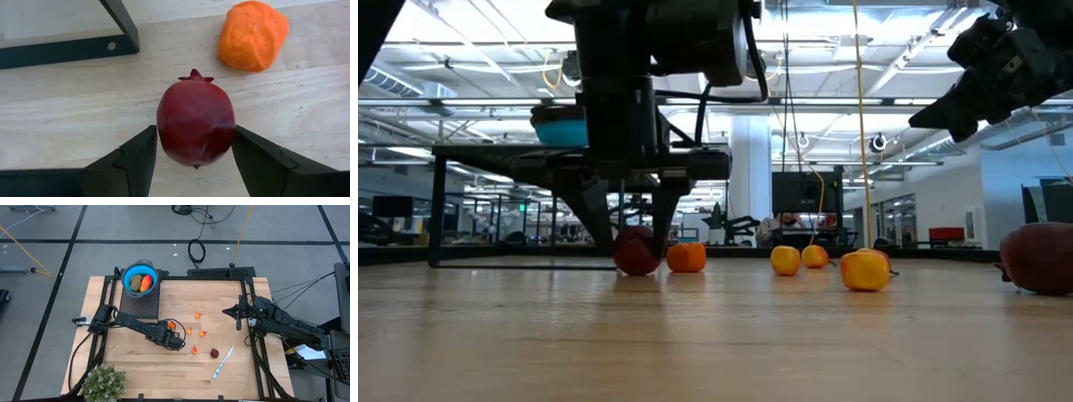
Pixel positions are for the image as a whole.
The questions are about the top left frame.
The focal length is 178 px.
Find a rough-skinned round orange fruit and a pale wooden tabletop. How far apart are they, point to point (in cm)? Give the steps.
Rough-skinned round orange fruit: pixel (253, 34), depth ≈ 10.1 cm
Pale wooden tabletop: pixel (71, 114), depth ≈ 12.9 cm
Offset in the image plane ≈ 13.0 cm
Depth offset = 12.9 - 10.1 = 2.8 cm
Straight-line distance = √(offset in the image plane² + depth offset²) = √(13.0² + 2.8²) = 13.3 cm
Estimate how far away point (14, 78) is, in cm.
13.1
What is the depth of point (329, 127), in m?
0.125
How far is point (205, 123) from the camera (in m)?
0.085
